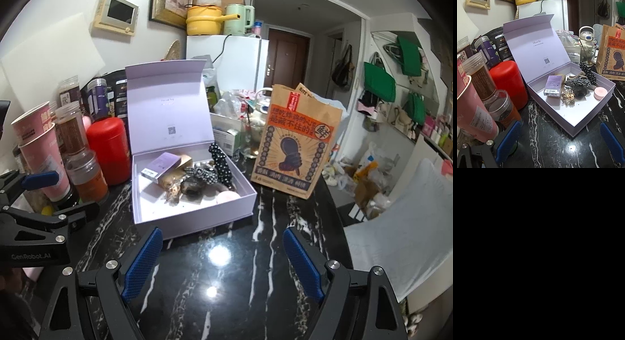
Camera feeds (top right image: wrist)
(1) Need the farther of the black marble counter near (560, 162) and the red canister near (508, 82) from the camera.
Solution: Probably the red canister.
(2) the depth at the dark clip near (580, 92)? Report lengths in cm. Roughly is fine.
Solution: Around 31 cm.
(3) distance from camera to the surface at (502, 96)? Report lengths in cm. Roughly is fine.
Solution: Looks like 25 cm.
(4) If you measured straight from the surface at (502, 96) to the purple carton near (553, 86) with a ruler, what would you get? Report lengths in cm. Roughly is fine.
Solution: 16 cm
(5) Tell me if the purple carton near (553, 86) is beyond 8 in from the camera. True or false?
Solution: True
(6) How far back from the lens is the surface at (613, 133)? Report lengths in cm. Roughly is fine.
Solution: Approximately 7 cm.
